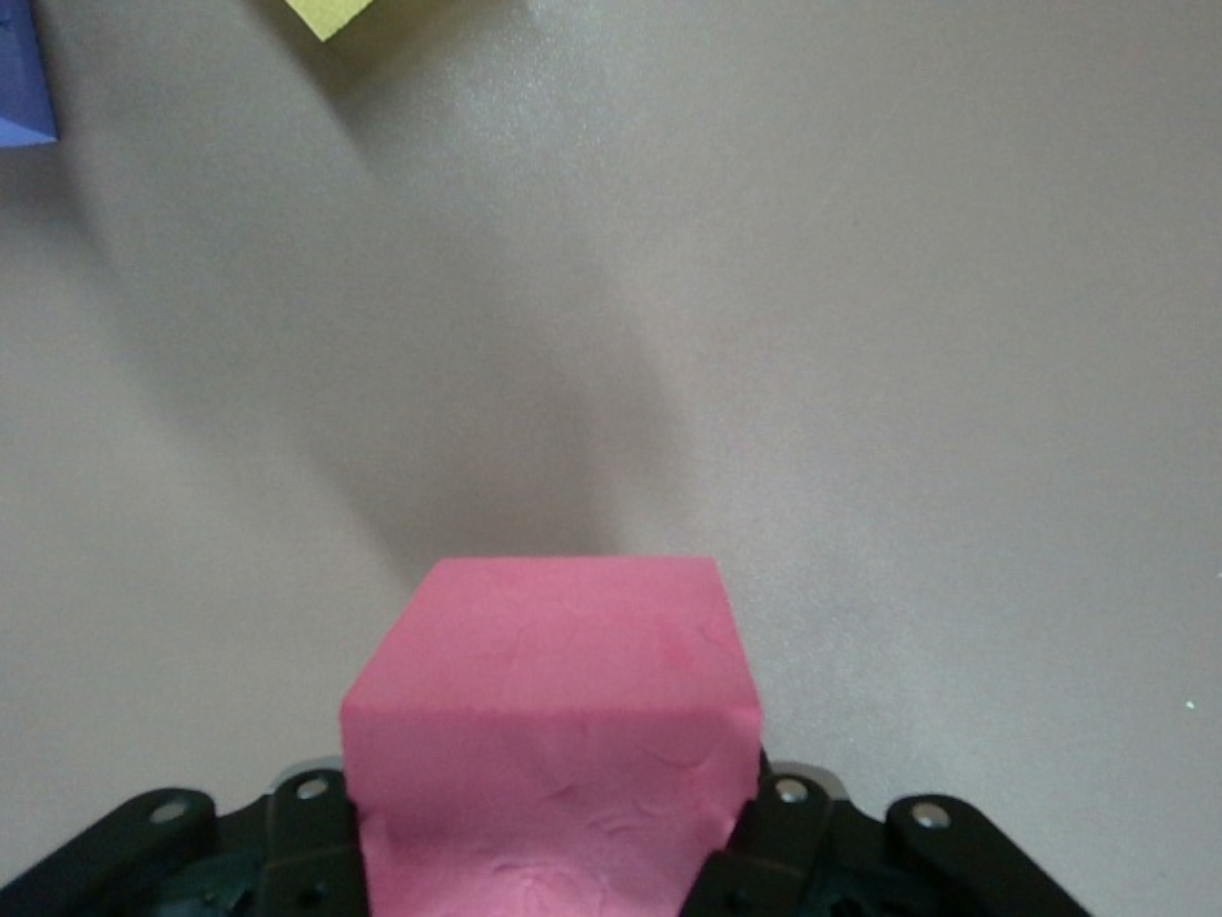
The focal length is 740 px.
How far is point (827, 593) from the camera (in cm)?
22.9
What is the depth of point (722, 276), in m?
0.215
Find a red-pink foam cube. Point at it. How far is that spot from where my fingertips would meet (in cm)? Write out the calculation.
Where the fingertips would meet: at (570, 746), depth: about 16.4 cm
Red-pink foam cube: at (548, 725), depth: about 10.4 cm
Ahead = object depth - fingertip depth = 10.4 - 16.4 = -6.0 cm
Right of the fingertips: about 0.1 cm
Down from the fingertips: about -2.6 cm
Straight-line distance = sqrt(ahead^2 + right^2 + down^2) = sqrt((-6.0)^2 + 0.1^2 + (-2.6)^2) = 6.5 cm
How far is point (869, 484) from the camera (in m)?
0.224
